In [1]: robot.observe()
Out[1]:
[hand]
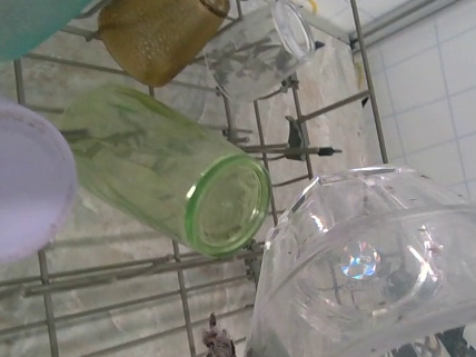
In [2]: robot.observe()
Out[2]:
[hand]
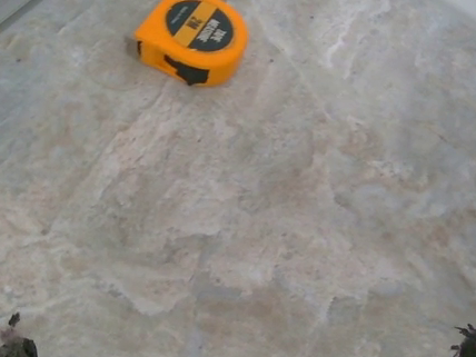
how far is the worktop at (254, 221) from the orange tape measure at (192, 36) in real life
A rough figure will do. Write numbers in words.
Four inches.

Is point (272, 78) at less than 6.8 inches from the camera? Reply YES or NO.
NO.

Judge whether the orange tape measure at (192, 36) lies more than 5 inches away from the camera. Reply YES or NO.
YES.

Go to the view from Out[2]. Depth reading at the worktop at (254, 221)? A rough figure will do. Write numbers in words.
Nine inches.

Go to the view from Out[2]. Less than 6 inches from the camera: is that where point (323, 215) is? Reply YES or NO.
NO.

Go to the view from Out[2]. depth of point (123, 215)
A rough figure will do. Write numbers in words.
Nine inches.

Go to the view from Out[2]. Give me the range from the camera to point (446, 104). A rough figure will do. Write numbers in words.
Thirteen inches.

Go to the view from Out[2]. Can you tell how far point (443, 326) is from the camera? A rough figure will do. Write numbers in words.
Nine inches.

